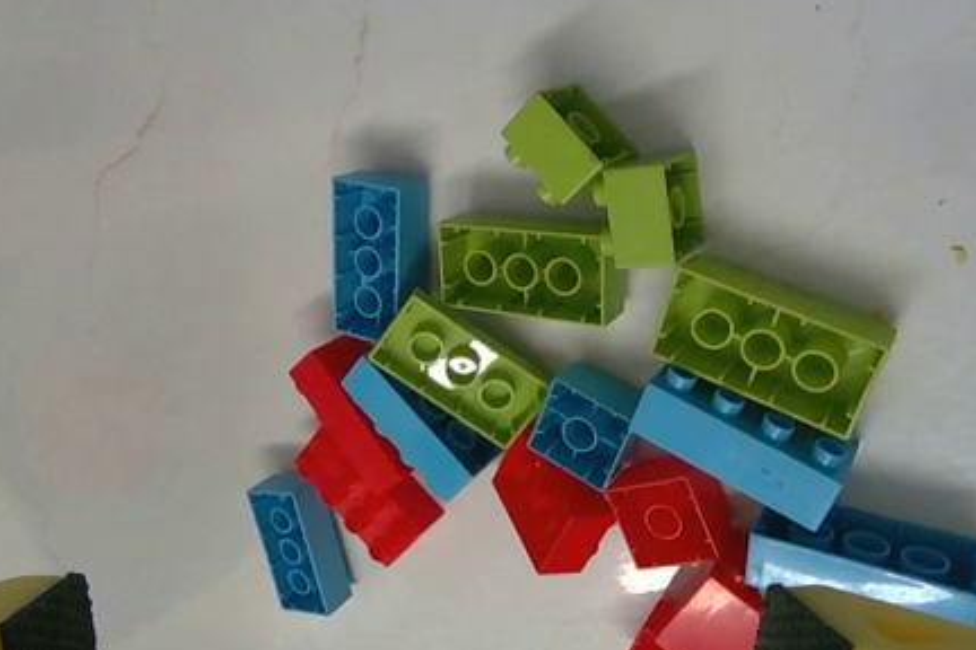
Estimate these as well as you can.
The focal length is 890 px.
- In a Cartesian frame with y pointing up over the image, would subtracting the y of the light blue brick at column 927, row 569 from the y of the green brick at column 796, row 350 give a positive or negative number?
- Positive
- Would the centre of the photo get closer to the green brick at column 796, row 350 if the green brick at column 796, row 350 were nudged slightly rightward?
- No
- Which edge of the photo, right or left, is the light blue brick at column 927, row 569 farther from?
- Left
